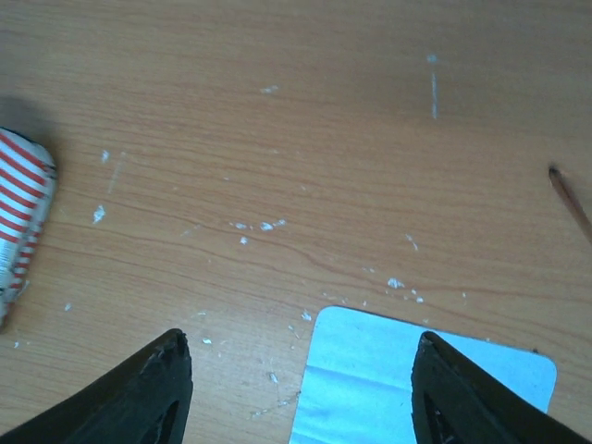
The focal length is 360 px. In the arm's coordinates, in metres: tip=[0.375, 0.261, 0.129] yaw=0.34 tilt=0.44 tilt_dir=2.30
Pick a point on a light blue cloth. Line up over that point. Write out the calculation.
Light blue cloth: at (354, 400)
Spot straight below the gripper: (338, 260)
Offset right in the image ≈ 0.010 m
Offset up in the image ≈ -0.086 m
Image right, in the arm's axes = (cos(yaw), sin(yaw)) = (cos(0.34), sin(0.34)) = (0.943, 0.333)
Image up, in the arm's axes = (-sin(yaw), cos(yaw)) = (-0.333, 0.943)
Move = offset right · image right + offset up · image up = 0.010 · (0.943, 0.333) + (-0.086) · (-0.333, 0.943) = (0.038, -0.078) m
Target = tip + move = (0.375, 0.261) + (0.038, -0.078) = (0.413, 0.183) m
Distance to move = √(0.038² + (-0.078)²) = 0.087 m
Lined up to begin with (within 0.02 m)? 0.087 ≥ 0.02, so no
